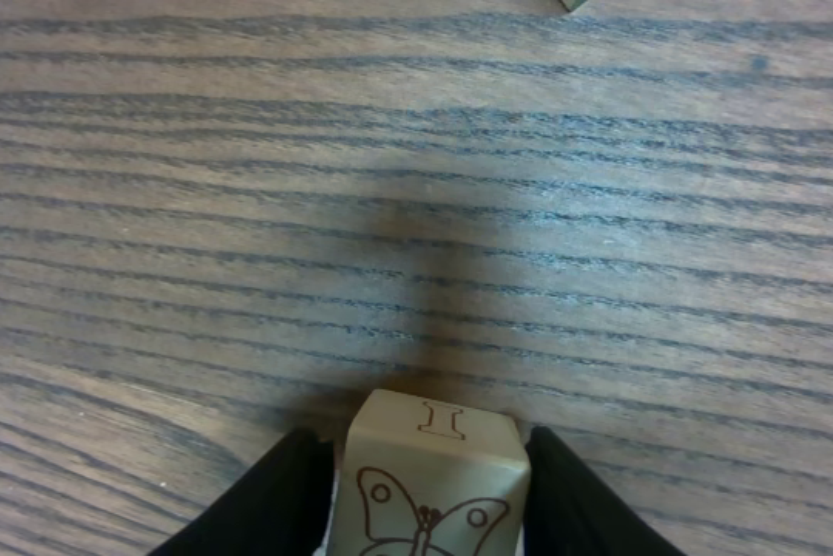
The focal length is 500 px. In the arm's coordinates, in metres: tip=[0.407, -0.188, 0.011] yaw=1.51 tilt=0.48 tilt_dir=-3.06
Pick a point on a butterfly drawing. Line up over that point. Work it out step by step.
Butterfly drawing: pixel (412, 530)
Where the gripper would land: (403, 456)
Error right in the image ≈ 0.002 m
Error up in the image ≈ -0.006 m
Image right, in the arm's axes = (cos(yaw), sin(yaw)) = (cos(1.51), sin(1.51)) = (0.061, 0.998)
Image up, in the arm's axes = (-sin(yaw), cos(yaw)) = (-0.998, 0.061)
Move = error right · image right + error up · image up = 0.002 · (0.061, 0.998) + (-0.006) · (-0.998, 0.061) = (0.006, 0.002) m
Goal = tip + move = (0.407, -0.188) + (0.006, 0.002) = (0.413, -0.186) m
Distance to move = √(0.006² + 0.002²) = 0.006 m
Already lined up (within 0.02 m)? 0.006 < 0.02, so yes
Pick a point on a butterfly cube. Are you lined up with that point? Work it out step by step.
Butterfly cube: pixel (435, 468)
Where the gripper would land: (403, 456)
Error right in the image ≈ 0.006 m
Error up in the image ≈ 0.003 m
Image right, in the arm's axes = (cos(yaw), sin(yaw)) = (cos(1.51), sin(1.51)) = (0.061, 0.998)
Image up, in the arm's axes = (-sin(yaw), cos(yaw)) = (-0.998, 0.061)
Move = error right · image right + error up · image up = 0.006 · (0.061, 0.998) + 0.003 · (-0.998, 0.061) = (-0.003, 0.006) m
Goal = tip + move = (0.407, -0.188) + (-0.003, 0.006) = (0.404, -0.182) m
Distance to move = √((-0.003)² + 0.006²) = 0.007 m
Lined up (within 0.02 m)? 0.007 < 0.02, so yes
